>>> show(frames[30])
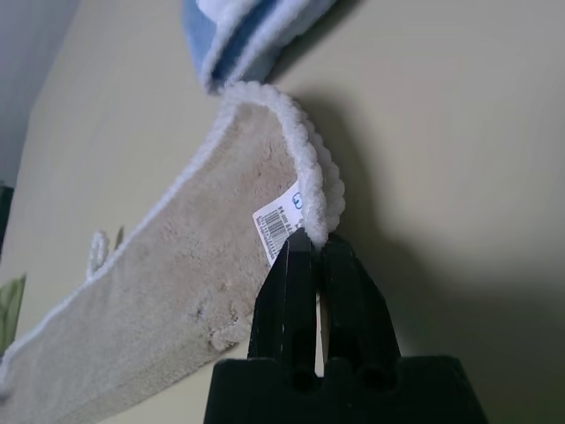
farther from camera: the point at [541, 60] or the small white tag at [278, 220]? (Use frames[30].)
The small white tag at [278, 220].

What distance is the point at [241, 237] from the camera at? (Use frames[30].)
16.0 centimetres.

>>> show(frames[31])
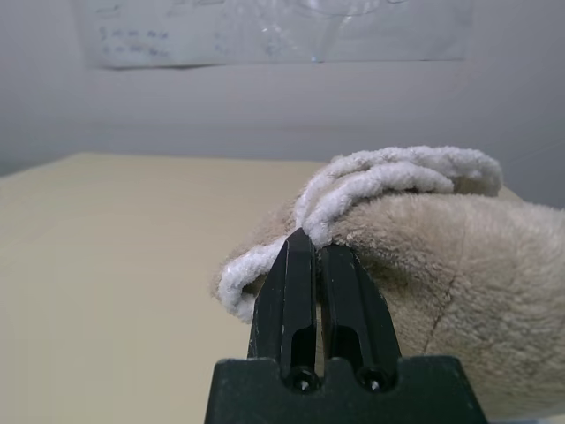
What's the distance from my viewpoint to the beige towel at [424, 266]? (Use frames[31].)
11.3 centimetres.

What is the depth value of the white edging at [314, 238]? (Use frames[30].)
11.3 centimetres.

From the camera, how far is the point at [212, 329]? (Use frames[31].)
34.4 centimetres.

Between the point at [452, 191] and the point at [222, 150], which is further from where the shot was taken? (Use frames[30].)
The point at [222, 150].

